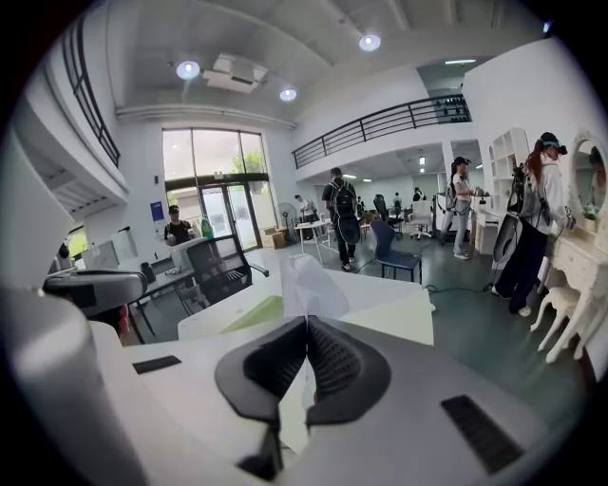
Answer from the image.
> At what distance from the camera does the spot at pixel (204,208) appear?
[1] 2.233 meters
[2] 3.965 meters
[2]
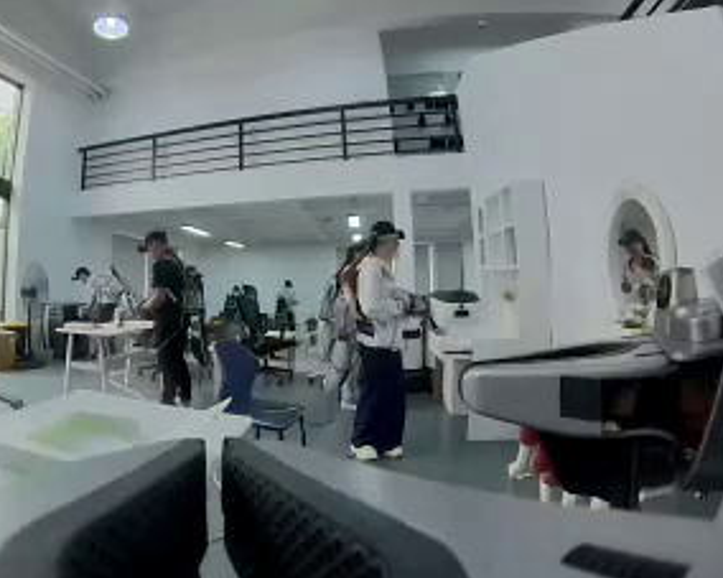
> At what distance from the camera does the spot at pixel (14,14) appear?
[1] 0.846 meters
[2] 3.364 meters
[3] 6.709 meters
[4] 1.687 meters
[2]
